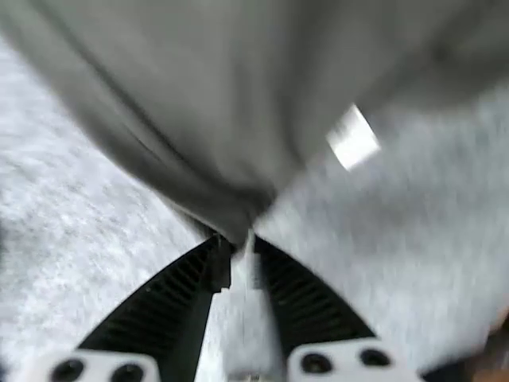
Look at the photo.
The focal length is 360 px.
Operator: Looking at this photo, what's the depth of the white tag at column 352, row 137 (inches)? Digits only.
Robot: 6.3
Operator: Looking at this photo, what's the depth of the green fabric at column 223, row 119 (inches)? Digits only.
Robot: 6.1
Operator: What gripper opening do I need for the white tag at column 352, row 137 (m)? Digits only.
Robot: 0.019
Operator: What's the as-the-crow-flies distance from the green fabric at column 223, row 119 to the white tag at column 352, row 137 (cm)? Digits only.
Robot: 5.8
